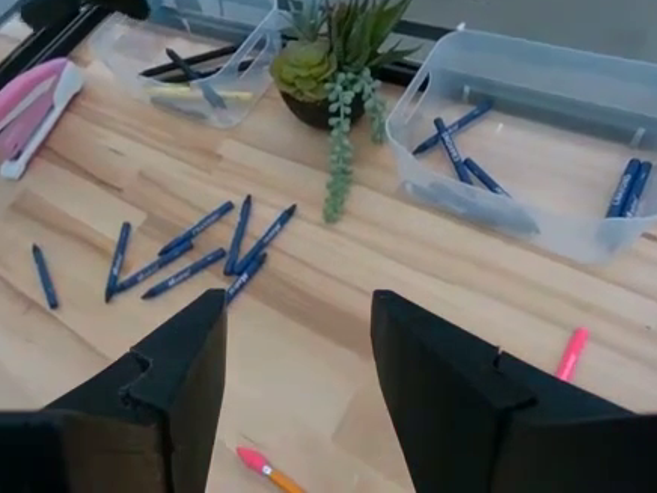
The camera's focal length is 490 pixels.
In terms of horizontal position, does the orange pencil located at (253, 460) sit left of the gripper?
Answer: yes
To put the orange pencil located at (253, 460) where the slim blue crayon located at (481, 109) is, should it go right or left in the photo?
Answer: right
To place the blue pen located at (213, 216) at the horizontal centre of the image, should we move it left or right?
Answer: right
Which vertical direction in the frame moves the gripper toward the orange pencil located at (253, 460)?
Answer: down
